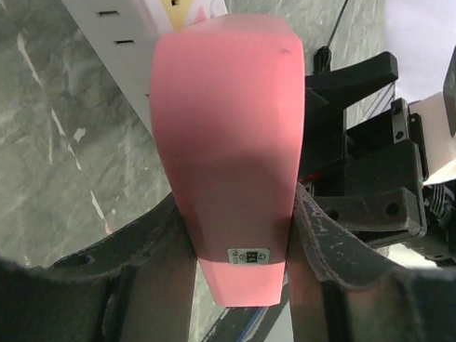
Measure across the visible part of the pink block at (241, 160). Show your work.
True size ≈ 3.2 cm
Opposite edges: (161, 160), (299, 160)
Size in pixels = 299 - 161 = 138 px
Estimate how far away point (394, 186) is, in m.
0.229
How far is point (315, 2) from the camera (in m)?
0.457
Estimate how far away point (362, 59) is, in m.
0.632
